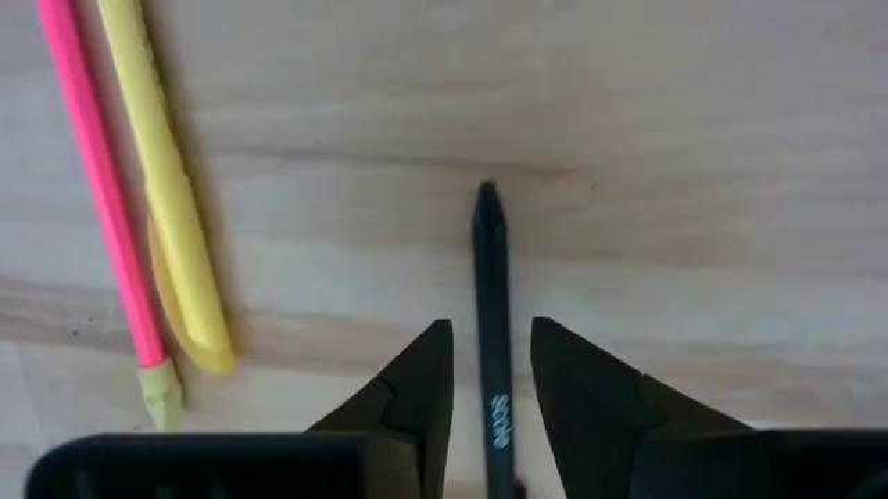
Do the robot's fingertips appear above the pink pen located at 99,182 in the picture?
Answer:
no
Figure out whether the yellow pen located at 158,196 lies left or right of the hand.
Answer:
left
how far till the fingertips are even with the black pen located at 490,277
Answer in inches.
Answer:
1.1 inches
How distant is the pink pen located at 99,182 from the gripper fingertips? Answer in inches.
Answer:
5.3 inches
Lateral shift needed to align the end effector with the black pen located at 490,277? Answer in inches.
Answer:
0.1 inches right
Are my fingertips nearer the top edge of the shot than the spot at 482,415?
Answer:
yes
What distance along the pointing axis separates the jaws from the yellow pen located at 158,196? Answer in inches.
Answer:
1.6 inches
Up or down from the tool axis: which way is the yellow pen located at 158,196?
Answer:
up
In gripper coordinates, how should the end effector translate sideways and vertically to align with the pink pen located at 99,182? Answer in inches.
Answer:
4.9 inches left, 1.1 inches up
